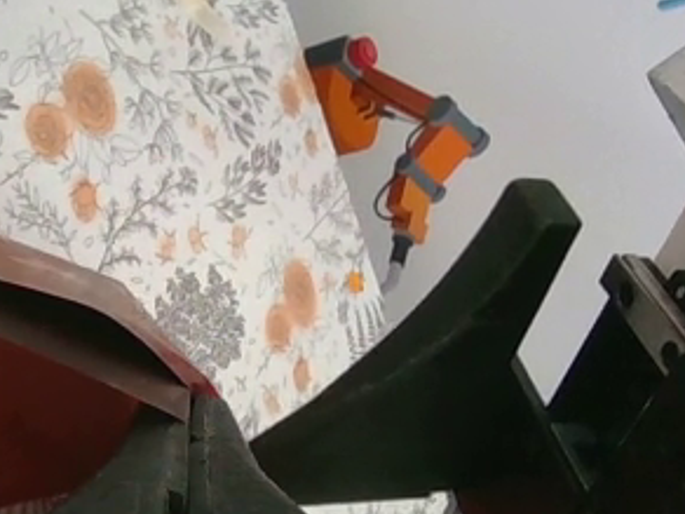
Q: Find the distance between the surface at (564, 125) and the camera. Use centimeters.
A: 73 cm
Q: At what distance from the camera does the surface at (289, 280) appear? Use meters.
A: 0.62 m
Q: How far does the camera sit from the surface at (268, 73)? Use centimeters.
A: 64 cm
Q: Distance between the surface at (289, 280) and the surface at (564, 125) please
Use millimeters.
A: 253 mm
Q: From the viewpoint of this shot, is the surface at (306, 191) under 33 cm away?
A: no
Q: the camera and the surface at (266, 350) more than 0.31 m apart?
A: yes
